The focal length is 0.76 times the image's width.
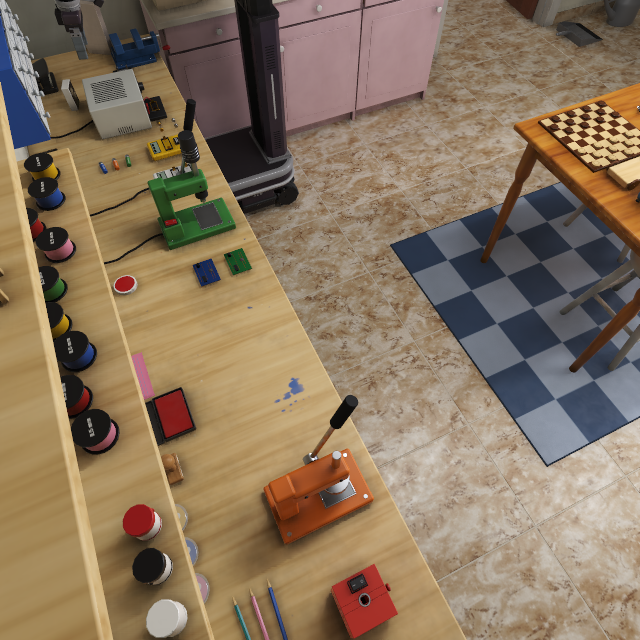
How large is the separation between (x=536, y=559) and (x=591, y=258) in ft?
4.696

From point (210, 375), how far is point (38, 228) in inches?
19.46

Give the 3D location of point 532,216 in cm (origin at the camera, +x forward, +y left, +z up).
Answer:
(251.4, -108.9, 53.0)

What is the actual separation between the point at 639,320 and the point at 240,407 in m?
1.923

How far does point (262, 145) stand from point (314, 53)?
0.565 metres

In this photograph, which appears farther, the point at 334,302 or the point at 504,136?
the point at 504,136

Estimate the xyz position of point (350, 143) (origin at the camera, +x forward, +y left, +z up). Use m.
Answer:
(2.826, -0.176, 1.017)

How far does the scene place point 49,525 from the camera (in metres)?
0.307

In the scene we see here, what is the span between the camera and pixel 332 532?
39.06 inches

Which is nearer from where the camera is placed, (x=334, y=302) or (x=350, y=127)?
(x=334, y=302)

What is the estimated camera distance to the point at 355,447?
108.5cm

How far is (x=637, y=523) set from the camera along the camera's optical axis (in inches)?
68.24

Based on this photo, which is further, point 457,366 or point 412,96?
point 412,96

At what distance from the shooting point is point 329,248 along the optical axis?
2.406 meters

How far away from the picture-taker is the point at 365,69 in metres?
2.675

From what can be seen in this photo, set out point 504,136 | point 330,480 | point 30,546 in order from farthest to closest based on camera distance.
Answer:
point 504,136 → point 330,480 → point 30,546

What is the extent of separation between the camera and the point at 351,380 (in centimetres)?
202.8

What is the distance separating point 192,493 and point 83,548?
30.55 inches

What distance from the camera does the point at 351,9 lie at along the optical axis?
237.4 cm

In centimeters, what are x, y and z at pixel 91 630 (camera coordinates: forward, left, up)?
(27.7, 12.9, -17.6)

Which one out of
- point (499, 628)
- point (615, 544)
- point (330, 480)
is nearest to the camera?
point (330, 480)

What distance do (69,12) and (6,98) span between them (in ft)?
2.077

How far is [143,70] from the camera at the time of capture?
6.095 ft
